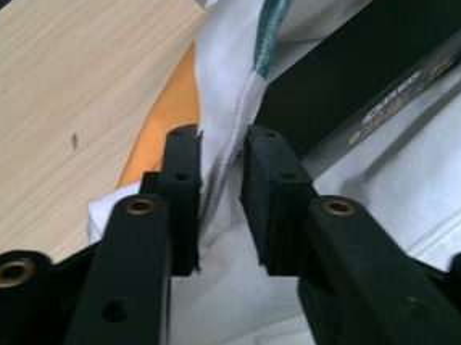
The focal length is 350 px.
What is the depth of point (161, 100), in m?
0.264
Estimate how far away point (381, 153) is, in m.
0.222
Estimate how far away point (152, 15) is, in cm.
33.1
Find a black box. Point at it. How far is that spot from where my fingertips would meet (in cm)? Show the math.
Where the fingertips would meet: pixel (229, 161), depth ≈ 11.2 cm
Black box: pixel (436, 15), depth ≈ 19.0 cm
Ahead = object depth − fingertip depth = 19.0 − 11.2 = 7.8 cm
Right of the fingertips ≈ 12.1 cm
Down from the fingertips ≈ -7.9 cm
Distance = √(ahead² + right² + down²) = √(7.8² + 12.1² + (-7.9)²) = 16.4 cm
